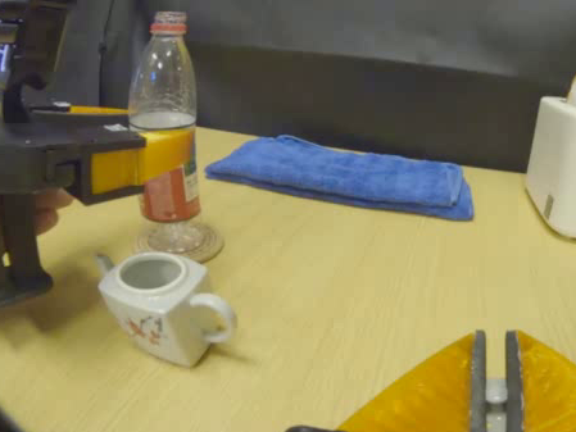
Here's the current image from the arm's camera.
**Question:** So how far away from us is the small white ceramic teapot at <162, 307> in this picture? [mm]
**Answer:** 216 mm

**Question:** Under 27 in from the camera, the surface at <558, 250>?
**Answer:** yes

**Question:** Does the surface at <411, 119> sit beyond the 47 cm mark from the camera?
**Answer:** yes

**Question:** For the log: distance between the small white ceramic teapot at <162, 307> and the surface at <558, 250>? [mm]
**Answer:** 375 mm

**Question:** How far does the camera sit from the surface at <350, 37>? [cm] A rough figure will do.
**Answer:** 66 cm

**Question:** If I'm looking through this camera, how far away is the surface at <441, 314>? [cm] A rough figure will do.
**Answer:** 29 cm

